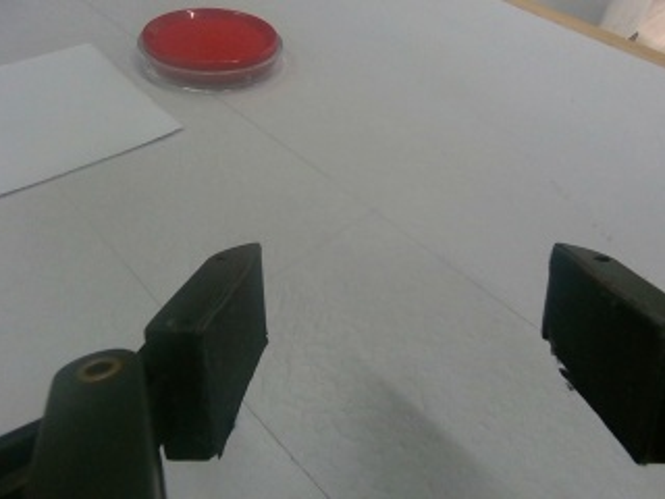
Check which of the surface at column 466, row 404 and the surface at column 183, row 80 is farther from the camera. Format: JSON
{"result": "surface at column 183, row 80"}
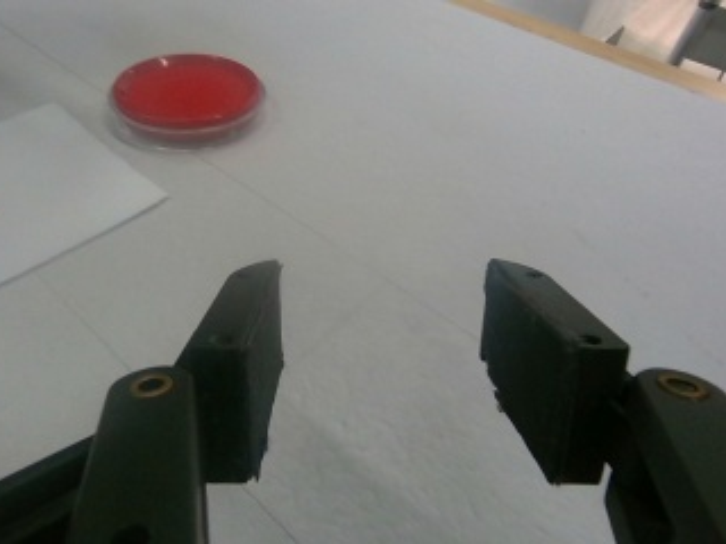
Check which of the surface at column 602, row 352 and the surface at column 341, row 291 is farther from the camera. Format: JSON
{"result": "surface at column 341, row 291"}
